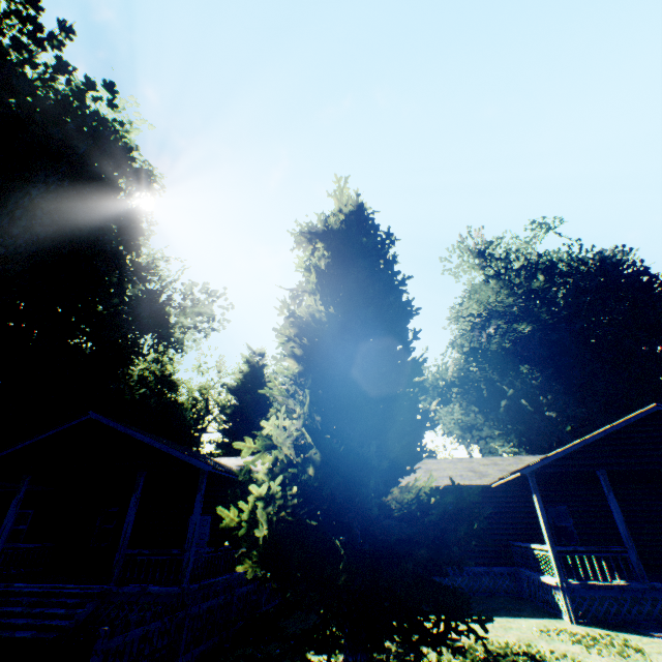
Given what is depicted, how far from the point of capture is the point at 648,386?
28.9 metres

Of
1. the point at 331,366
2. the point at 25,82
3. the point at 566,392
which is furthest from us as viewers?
the point at 566,392

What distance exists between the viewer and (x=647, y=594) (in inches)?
420

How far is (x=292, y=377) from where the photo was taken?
369 inches

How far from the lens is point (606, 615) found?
11438mm

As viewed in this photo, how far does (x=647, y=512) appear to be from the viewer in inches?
611

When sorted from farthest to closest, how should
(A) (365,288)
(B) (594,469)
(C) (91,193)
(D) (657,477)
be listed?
(C) (91,193) → (D) (657,477) → (B) (594,469) → (A) (365,288)

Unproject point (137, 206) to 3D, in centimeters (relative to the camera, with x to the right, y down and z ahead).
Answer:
(-1945, -1250, 3319)

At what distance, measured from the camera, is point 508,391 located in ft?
82.2

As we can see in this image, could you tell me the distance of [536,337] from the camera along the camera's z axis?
25.3m

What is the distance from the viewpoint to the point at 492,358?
93.4ft

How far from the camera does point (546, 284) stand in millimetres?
28453

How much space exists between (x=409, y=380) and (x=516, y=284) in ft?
89.0

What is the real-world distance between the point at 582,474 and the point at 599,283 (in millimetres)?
24175

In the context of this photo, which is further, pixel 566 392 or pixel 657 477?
pixel 566 392

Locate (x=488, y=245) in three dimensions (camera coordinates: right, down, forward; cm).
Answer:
(1415, -765, 2969)

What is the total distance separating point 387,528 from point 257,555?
2821 millimetres

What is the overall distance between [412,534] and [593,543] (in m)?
14.8

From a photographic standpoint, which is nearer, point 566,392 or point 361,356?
point 361,356

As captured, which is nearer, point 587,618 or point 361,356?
point 361,356

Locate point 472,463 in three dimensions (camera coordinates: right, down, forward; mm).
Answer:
(8751, 8238, 20516)

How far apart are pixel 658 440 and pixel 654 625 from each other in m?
6.04

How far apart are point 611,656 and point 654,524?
1105 cm
